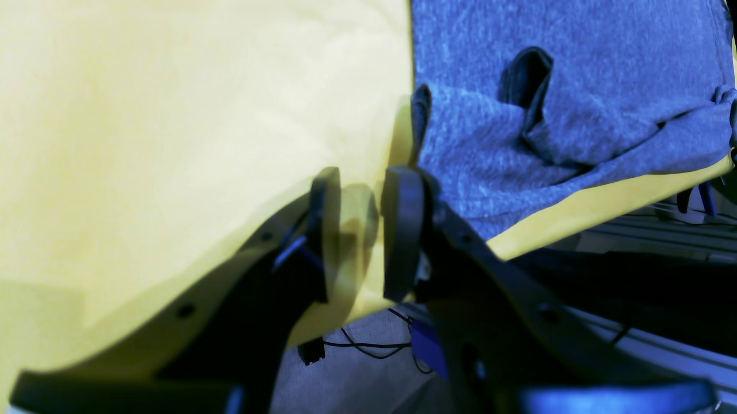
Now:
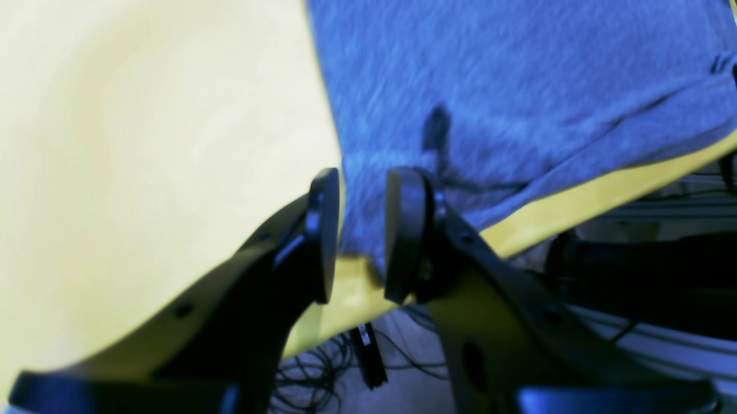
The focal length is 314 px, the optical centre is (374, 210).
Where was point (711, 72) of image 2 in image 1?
[713, 101]
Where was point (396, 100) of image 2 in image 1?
[481, 32]
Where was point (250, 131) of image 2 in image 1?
[309, 10]
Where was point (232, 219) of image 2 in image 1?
[266, 136]
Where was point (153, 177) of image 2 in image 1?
[151, 35]
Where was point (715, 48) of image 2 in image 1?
[717, 79]
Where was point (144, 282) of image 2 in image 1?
[112, 206]
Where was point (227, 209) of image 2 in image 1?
[260, 118]
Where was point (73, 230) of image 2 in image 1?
out of view
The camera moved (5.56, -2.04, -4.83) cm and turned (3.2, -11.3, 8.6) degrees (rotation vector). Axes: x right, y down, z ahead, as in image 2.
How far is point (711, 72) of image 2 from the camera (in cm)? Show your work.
Same point in image 1: (713, 101)
Lens distortion: too large to triangulate
Depth ≈ 31.4 cm
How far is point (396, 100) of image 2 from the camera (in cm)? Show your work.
Same point in image 1: (481, 32)
Lens distortion: small
Without the rotation = (481, 32) rotated by (-3.2, 11.3, -8.6) degrees = (522, 22)
Disparity in x = 522 - 396 = 126 px
Pixels from centre = 522 - 374 = 148 px
Depth = (focal length × move right - pixels from centre × move ahead) / disparity = (314 × 5.56 - 148 × (-4.83)) / 126 = (1745.84 - (-714.84)) / 126 = 2460.68 / 126 = 19.5 cm
